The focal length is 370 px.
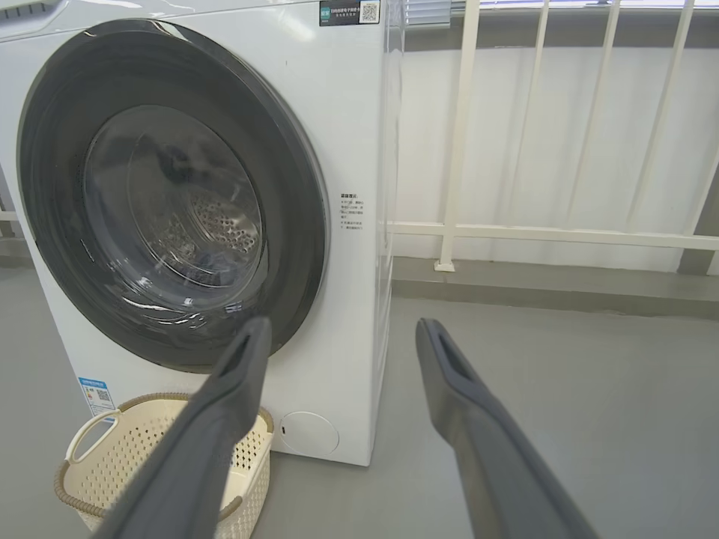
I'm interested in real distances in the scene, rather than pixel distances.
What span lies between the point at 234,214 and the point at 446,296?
0.882m

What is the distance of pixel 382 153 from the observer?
1.441ft

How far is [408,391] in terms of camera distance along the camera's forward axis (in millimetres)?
832

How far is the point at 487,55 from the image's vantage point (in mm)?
1078

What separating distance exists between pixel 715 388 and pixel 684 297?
1.316 feet

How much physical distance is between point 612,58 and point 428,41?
506 millimetres

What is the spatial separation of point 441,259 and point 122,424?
3.233ft

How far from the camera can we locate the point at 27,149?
1.493 ft

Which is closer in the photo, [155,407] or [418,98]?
[155,407]

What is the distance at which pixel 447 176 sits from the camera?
1.182 meters

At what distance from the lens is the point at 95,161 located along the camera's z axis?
49.5 cm

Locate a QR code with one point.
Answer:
[369,12]

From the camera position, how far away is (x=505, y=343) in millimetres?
1049

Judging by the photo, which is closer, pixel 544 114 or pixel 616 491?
pixel 616 491

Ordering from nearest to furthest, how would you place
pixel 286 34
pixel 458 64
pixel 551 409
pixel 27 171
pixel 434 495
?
pixel 286 34 < pixel 27 171 < pixel 434 495 < pixel 551 409 < pixel 458 64

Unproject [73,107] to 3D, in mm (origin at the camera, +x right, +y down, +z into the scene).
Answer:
(-364, -207, 435)

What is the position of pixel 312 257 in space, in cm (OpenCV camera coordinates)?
(-5.7, -1.5, 44.3)

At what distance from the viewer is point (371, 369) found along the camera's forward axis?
540 mm
